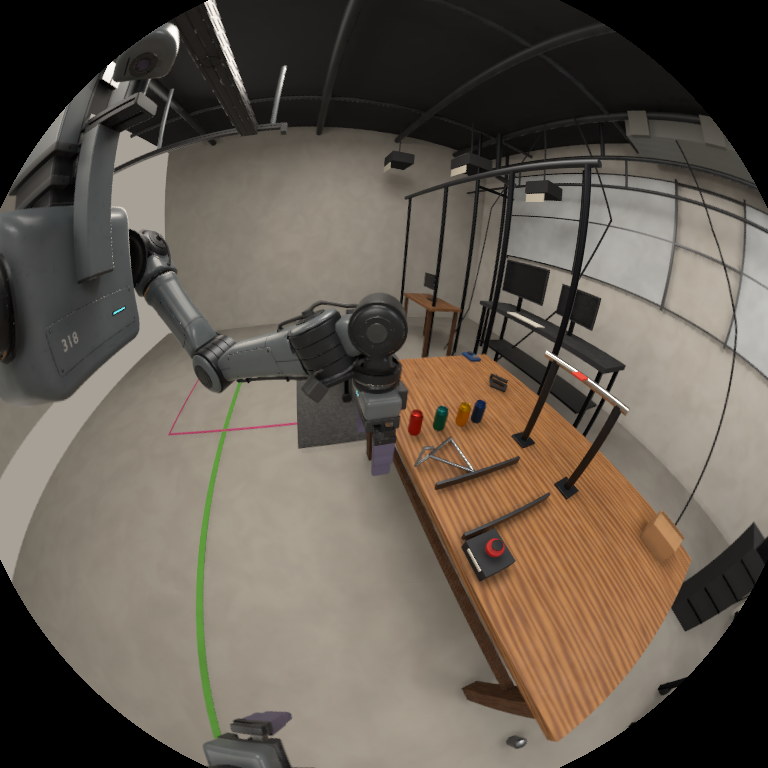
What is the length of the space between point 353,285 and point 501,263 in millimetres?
3391

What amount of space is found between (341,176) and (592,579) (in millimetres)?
5599

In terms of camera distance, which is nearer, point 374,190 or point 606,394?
point 606,394

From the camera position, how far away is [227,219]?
10.883 feet

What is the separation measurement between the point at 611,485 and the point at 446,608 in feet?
3.469

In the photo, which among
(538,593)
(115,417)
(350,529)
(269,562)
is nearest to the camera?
(538,593)

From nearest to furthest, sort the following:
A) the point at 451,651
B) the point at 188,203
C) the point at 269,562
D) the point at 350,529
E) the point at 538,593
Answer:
the point at 538,593 → the point at 451,651 → the point at 269,562 → the point at 350,529 → the point at 188,203

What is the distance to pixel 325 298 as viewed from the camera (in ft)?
15.542

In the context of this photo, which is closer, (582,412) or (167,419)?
(582,412)

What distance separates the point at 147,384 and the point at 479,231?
6936mm

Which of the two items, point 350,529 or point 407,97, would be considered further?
point 407,97

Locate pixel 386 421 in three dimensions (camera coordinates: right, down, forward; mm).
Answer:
(3, 50, 336)

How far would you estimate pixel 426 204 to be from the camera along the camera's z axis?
422.0cm

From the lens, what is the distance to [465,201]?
433.9 centimetres

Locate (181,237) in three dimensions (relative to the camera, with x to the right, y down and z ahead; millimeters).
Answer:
(-3795, -2745, 3125)

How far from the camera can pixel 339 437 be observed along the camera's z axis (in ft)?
6.988

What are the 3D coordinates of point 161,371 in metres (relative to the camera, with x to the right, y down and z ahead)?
(-3.409, -0.192, 2.847)

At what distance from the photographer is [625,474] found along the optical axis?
1.701 metres

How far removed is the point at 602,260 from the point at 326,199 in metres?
4.637

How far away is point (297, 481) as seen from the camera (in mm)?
1699

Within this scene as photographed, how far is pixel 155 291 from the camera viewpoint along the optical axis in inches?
13.52

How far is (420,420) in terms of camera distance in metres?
1.013

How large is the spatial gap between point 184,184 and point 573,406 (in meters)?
6.681
